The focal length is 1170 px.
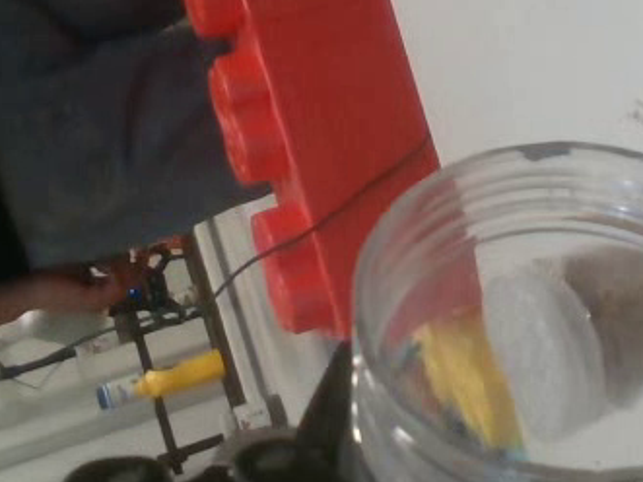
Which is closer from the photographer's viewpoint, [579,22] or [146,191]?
[579,22]

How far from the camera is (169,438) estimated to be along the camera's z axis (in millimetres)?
2315

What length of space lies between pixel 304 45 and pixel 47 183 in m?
0.309

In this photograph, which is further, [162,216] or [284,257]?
[162,216]

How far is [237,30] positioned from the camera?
3.500 feet

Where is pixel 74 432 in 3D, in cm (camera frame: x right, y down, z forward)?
(-79.6, 61.7, 386.3)

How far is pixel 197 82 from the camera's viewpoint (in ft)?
3.927

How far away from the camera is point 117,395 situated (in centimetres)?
230.6

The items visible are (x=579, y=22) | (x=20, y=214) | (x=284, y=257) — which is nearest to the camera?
(x=579, y=22)

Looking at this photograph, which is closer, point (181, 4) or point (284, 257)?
point (284, 257)

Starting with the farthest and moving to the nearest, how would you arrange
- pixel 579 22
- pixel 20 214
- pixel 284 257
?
pixel 20 214, pixel 284 257, pixel 579 22

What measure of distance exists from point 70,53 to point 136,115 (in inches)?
3.50

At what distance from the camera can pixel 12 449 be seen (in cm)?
374.4

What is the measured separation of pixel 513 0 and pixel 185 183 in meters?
0.671

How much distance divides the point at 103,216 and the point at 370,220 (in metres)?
0.318

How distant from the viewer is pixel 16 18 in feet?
3.718

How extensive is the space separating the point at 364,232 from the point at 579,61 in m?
0.488

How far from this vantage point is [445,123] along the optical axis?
767 mm

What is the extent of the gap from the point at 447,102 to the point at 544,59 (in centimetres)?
15.9

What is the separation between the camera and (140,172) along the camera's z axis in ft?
3.933

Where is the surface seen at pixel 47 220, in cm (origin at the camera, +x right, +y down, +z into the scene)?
(-27.3, -2.1, 117.9)

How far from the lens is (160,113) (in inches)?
46.69

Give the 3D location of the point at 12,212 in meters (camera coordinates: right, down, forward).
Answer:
(-0.304, -0.028, 1.164)
